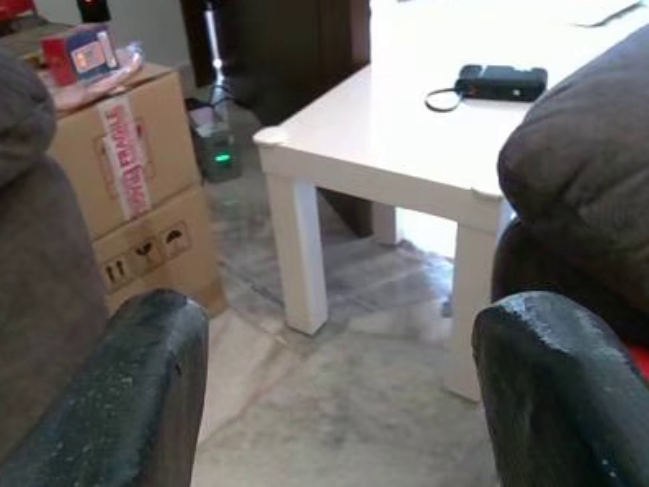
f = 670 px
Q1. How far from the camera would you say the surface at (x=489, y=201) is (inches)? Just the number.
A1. 29.5

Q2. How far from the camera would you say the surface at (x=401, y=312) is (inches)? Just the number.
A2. 43.5

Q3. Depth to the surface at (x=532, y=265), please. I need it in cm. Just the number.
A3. 44.5

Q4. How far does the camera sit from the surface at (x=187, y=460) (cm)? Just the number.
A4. 8.5

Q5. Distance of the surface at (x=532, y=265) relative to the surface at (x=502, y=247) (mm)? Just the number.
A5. 37

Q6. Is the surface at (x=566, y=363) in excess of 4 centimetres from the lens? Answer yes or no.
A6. yes

